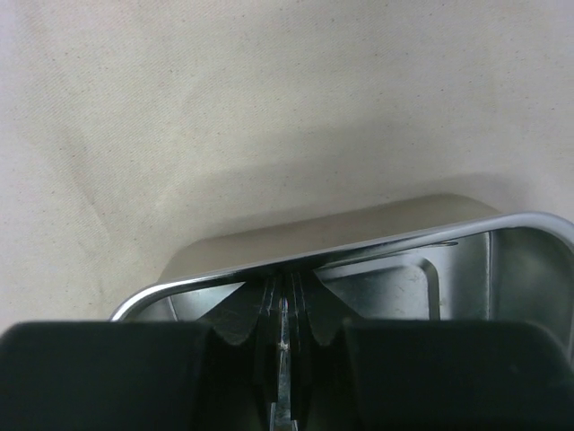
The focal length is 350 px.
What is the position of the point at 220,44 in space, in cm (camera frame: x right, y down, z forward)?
(-2.2, -5.8, 12.0)

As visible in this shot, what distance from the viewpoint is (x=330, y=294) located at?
0.097 m

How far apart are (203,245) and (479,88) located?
12.0 cm

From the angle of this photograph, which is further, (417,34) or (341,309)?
(417,34)

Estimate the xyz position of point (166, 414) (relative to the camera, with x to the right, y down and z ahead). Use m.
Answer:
(-0.009, 0.016, 0.028)

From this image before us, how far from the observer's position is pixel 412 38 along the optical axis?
0.122 metres

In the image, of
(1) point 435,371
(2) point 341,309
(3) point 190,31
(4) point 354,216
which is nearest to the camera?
(1) point 435,371

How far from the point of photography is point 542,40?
12.5 cm

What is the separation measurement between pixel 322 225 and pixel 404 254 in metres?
0.040

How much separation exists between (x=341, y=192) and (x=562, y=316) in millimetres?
90

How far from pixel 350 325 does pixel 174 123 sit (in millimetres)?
113

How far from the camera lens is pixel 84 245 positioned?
14.1cm

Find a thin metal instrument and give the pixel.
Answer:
[283,355]

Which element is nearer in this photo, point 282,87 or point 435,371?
point 435,371

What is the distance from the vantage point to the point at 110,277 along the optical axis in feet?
0.481

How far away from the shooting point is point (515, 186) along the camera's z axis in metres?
0.143

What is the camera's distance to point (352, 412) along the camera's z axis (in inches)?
1.34

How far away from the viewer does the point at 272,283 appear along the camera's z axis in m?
0.107
